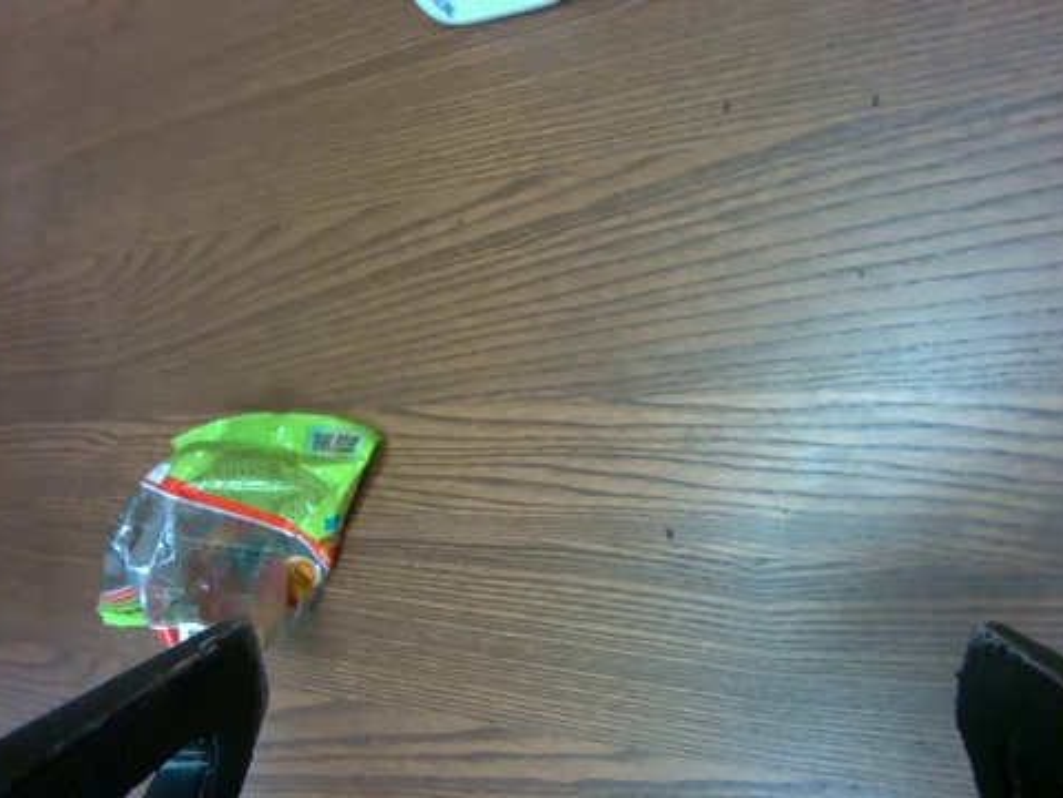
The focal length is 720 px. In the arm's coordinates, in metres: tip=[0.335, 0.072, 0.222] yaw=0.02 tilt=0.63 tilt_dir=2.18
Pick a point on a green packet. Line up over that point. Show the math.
Green packet: pixel (226, 539)
Going straight down, the gripper lands at: (813, 521)
Gap right in the image ≈ -0.293 m
Gap up in the image ≈ -0.017 m
Image right, in the arm's axes = (cos(yaw), sin(yaw)) = (cos(0.02), sin(0.02)) = (1.000, 0.020)
Image up, in the arm's axes = (-sin(yaw), cos(yaw)) = (-0.020, 1.000)
Move = gap right × image right + gap up × image up = -0.293 × (1.000, 0.020) + (-0.017) × (-0.020, 1.000) = (-0.293, -0.023) m
Goal = tip + move = (0.335, 0.072) + (-0.293, -0.023) = (0.042, 0.049) m
Length of the move = √((-0.293)² + (-0.023)²) = 0.294 m
Lined up before moving (within 0.02 m)? 0.294 ≥ 0.02, so no
